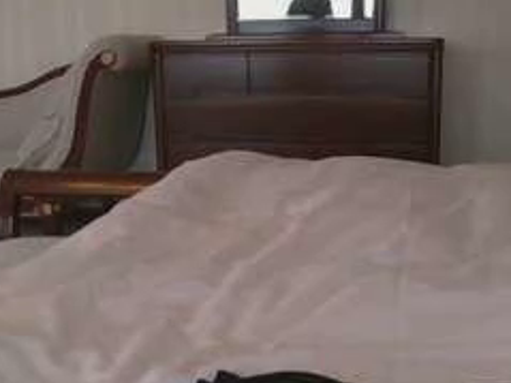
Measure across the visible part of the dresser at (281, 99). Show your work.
Actual span: about 111.2 cm
Edges: (157, 103), (439, 96)
Apparent span = sqrt((439 - 157)^2 + (103 - 96)^2) = 282 px
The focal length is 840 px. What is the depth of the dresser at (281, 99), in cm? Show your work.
Distance from the camera = focal length * actual span / apparent span = 840 * 111.2 / 282 = 331.2 cm
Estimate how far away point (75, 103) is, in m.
3.162
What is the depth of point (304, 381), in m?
0.635
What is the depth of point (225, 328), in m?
0.832
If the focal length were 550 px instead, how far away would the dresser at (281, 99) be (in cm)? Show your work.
Distance from the camera = focal length * actual span / apparent span = 550 * 111.2 / 282 = 216.9 cm
